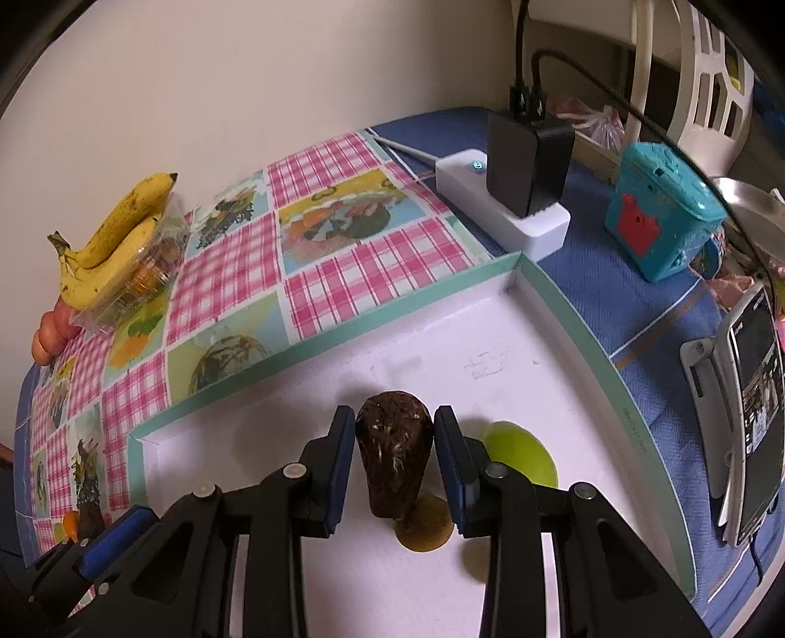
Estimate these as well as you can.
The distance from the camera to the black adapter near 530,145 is 123 mm.
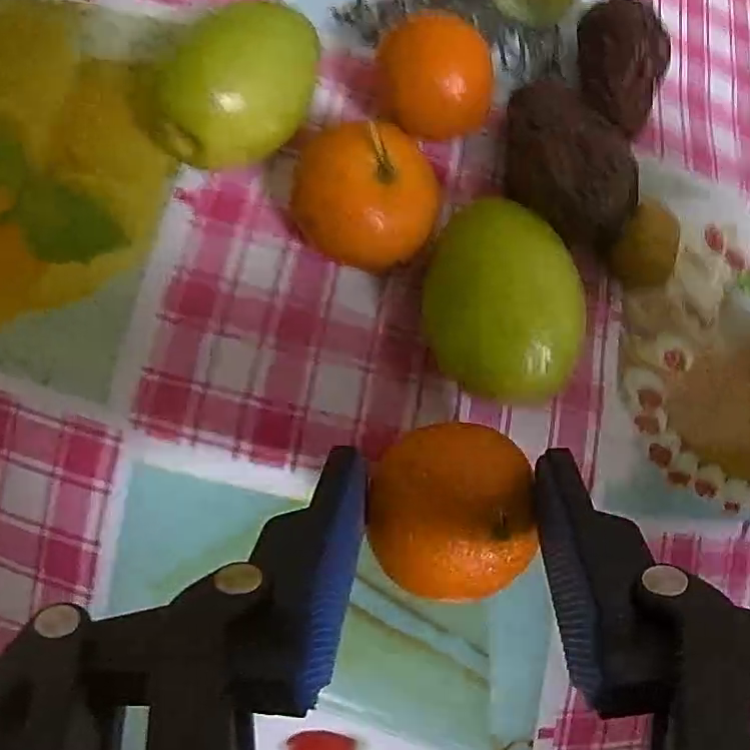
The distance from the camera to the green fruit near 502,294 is 130 mm.
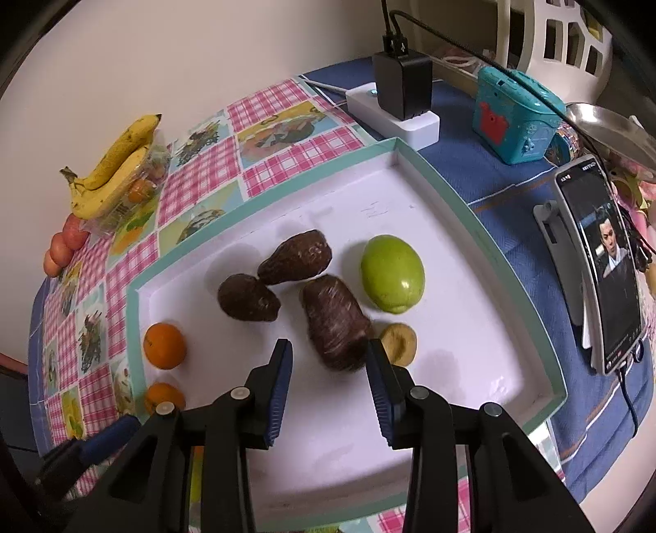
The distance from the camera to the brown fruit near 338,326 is 121 mm.
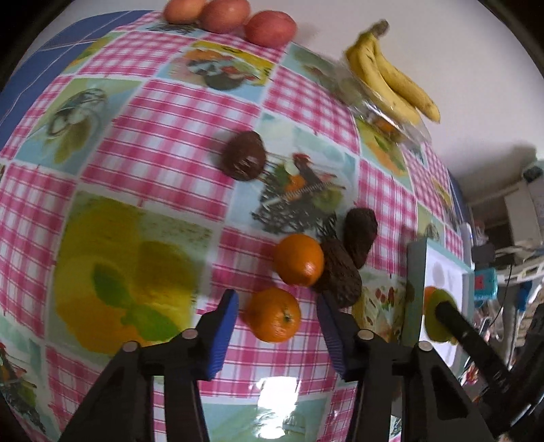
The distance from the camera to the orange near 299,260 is 125 mm.
